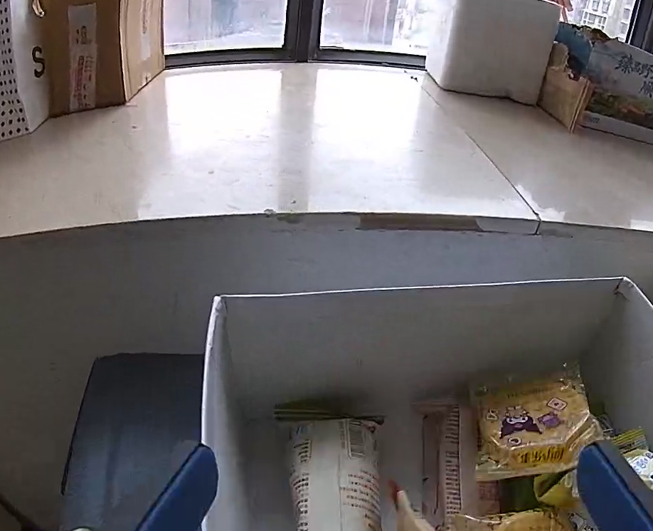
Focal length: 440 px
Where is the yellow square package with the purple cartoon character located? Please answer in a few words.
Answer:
Inside the open white box.
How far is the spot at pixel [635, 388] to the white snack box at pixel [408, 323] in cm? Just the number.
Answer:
18.2
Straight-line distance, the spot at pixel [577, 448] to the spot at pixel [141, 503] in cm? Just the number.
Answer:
24.6
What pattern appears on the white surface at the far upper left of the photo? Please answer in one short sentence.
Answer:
It bears a pattern of small dark dots.
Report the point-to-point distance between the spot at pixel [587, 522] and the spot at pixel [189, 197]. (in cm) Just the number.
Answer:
34.5
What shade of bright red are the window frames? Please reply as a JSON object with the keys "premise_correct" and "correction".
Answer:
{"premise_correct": false, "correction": "The window frames are not red; they are black or very dark."}
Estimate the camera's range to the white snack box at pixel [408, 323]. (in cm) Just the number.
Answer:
26.5
